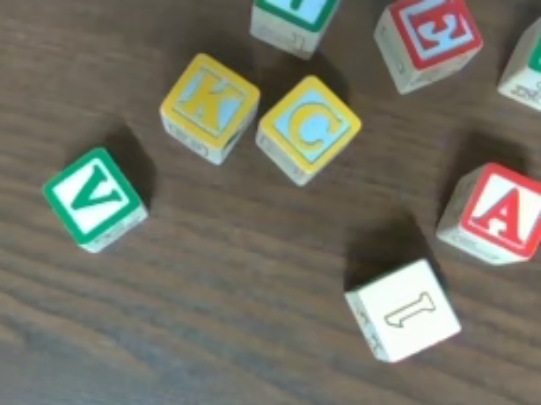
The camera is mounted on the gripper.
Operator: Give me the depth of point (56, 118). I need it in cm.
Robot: 30.4 cm
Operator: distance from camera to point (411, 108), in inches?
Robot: 12.5 in
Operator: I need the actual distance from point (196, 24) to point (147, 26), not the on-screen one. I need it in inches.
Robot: 0.9 in
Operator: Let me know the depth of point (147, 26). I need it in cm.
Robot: 31.4 cm
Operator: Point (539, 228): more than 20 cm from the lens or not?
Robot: Yes
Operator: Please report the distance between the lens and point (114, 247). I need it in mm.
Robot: 297 mm
